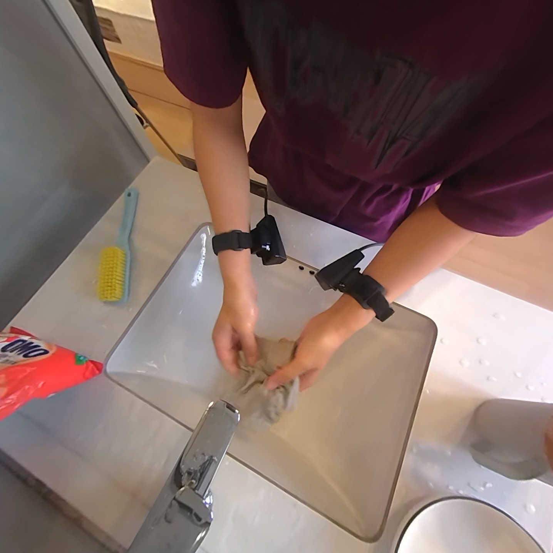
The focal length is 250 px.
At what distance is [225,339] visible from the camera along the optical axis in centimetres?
33.7

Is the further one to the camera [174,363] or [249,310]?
[174,363]

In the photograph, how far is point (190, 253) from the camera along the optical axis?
462 millimetres

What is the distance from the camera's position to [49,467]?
31.7 cm

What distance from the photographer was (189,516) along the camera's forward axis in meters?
0.180

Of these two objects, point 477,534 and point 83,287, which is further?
point 83,287

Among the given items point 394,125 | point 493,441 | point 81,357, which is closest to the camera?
point 394,125

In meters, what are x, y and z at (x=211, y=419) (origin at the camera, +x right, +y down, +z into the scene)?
(-0.062, 0.137, 0.237)

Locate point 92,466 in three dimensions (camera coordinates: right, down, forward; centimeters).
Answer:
(-24.1, 25.0, 32.4)

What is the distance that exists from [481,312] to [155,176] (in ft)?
2.085

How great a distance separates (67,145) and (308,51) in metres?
0.594

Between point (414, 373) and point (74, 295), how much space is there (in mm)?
574

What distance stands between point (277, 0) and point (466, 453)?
1.745ft

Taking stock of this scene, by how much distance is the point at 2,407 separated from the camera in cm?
26.9

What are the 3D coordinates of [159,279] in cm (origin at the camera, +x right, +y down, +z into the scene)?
(-20.3, 0.4, 43.0)

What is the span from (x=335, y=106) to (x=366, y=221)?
212 mm

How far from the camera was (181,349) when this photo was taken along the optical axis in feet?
1.539

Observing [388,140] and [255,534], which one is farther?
[255,534]

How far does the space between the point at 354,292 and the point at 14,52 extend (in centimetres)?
68.7

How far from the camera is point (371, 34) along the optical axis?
0.202 metres

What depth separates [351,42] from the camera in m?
0.211

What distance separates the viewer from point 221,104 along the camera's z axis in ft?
0.978

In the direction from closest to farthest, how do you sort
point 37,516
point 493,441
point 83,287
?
point 37,516, point 493,441, point 83,287
